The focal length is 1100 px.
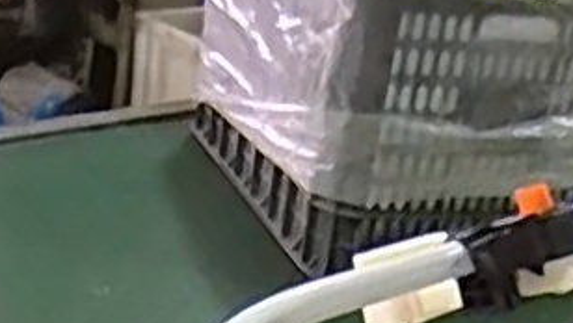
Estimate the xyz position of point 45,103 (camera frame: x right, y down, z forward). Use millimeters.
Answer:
(-566, -137, 2548)

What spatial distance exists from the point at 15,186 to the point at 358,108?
19.99 inches

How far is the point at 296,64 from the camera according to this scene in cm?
143.7

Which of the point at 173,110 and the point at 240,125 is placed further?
the point at 173,110

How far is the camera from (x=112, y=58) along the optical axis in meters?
2.54

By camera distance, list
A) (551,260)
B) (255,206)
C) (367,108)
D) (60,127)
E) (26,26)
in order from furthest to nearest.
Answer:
(26,26)
(60,127)
(255,206)
(367,108)
(551,260)

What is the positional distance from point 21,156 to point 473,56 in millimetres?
678

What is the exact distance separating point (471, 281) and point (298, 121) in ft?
2.98

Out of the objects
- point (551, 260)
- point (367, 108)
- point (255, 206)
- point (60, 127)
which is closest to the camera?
point (551, 260)

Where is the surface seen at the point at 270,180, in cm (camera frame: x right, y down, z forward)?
(-2.2, 2.7, 154.5)

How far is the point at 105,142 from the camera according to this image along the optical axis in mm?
1691

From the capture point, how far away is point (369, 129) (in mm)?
1309

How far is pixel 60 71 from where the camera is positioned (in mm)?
2548

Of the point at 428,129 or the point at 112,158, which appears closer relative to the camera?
the point at 428,129

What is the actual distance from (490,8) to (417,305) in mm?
789

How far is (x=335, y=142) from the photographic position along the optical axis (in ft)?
4.37

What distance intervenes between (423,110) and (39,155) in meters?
0.60

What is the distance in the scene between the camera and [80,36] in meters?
2.50

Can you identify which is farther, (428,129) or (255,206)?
(255,206)

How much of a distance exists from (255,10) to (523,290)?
110.5cm

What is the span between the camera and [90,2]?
2449 millimetres

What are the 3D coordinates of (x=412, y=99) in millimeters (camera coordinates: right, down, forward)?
(147, -73, 1300)

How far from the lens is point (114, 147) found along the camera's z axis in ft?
5.49
